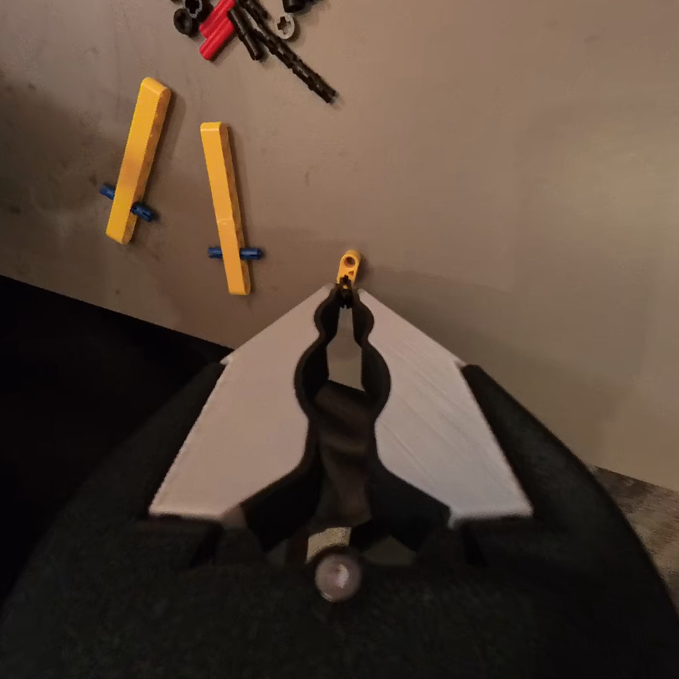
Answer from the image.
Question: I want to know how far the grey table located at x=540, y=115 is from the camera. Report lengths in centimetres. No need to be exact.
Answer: 13 cm

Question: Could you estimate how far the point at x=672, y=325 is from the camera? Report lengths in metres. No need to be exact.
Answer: 0.15 m

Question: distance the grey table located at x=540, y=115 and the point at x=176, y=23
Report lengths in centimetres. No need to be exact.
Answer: 13 cm

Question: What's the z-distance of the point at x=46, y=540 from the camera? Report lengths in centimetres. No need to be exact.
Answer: 6 cm

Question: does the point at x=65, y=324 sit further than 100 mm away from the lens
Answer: Yes

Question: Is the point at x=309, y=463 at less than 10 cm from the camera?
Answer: Yes

